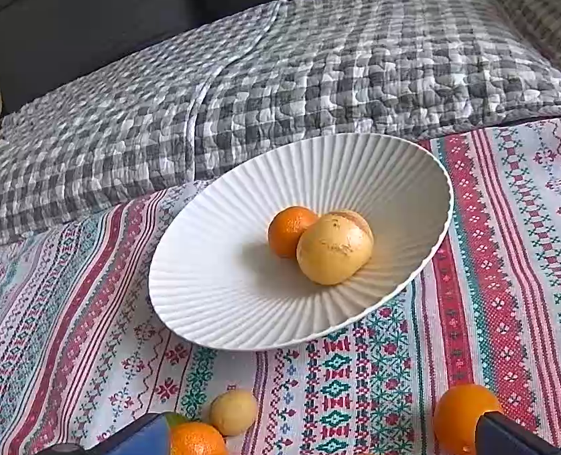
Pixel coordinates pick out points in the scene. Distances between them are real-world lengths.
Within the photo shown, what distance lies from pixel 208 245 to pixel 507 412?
0.795ft

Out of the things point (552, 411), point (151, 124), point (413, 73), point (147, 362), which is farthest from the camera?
point (151, 124)

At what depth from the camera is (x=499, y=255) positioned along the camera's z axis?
0.29 metres

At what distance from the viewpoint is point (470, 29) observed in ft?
1.57

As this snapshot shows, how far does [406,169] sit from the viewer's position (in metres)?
0.34

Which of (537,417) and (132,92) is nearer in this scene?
(537,417)

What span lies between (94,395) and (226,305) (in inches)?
4.52

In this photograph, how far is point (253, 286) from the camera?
340 millimetres

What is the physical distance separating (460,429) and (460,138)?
24.7 centimetres

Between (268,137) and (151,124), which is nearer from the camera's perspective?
(268,137)

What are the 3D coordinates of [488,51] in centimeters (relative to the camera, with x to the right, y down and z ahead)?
(19.0, -17.2, 42.1)

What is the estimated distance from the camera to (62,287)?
449 mm

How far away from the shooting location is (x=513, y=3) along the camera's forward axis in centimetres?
63.4

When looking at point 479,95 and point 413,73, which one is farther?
point 413,73

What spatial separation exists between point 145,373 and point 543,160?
32.7cm

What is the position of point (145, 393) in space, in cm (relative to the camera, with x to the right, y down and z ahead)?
(-9.2, 10.8, 31.2)

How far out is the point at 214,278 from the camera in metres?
0.35

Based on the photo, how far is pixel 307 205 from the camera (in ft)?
1.26

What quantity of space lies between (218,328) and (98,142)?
13.90 inches

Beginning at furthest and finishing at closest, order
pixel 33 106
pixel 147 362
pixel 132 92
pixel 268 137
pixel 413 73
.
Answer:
pixel 33 106
pixel 132 92
pixel 268 137
pixel 413 73
pixel 147 362

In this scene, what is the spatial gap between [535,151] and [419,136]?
10.1 centimetres

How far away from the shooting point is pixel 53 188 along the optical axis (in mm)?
555

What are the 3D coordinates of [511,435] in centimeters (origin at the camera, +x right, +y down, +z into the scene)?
(5.2, 4.6, 9.7)
